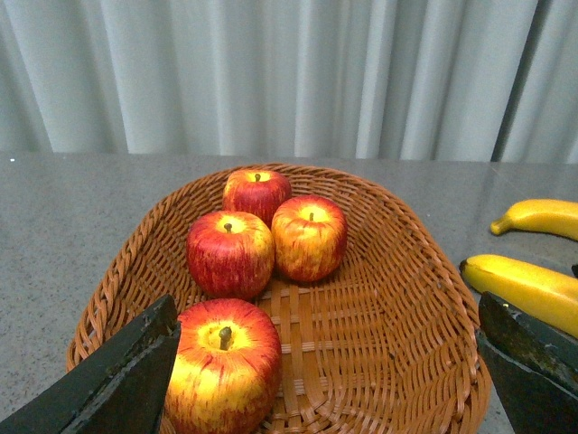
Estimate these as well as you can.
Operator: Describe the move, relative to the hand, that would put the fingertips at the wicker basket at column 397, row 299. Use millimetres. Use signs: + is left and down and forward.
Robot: -76, 121, 134
